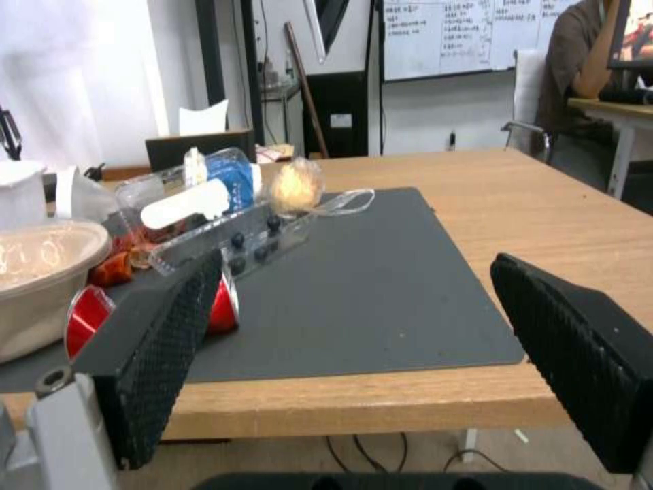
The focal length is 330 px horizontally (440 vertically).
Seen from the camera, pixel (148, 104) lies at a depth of 29.9 in.
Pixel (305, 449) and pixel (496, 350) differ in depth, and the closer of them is pixel (496, 350).
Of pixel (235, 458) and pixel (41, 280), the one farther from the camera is pixel (235, 458).
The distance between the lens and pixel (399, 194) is 22.7 in.
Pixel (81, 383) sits 2.5 in from the camera.
